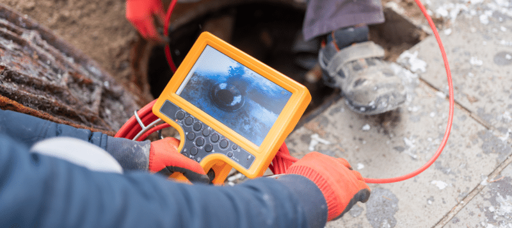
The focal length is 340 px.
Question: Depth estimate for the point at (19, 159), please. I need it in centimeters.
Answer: About 32.5 cm.

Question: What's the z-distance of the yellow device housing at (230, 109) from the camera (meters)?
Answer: Looks like 0.556 m.

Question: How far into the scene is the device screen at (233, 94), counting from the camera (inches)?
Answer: I'd say 22.0 in.

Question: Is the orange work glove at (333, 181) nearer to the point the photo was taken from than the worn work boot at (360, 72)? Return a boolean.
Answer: True

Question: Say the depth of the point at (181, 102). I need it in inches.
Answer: The depth is 22.3 in.

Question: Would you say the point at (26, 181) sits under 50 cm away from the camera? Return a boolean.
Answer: True

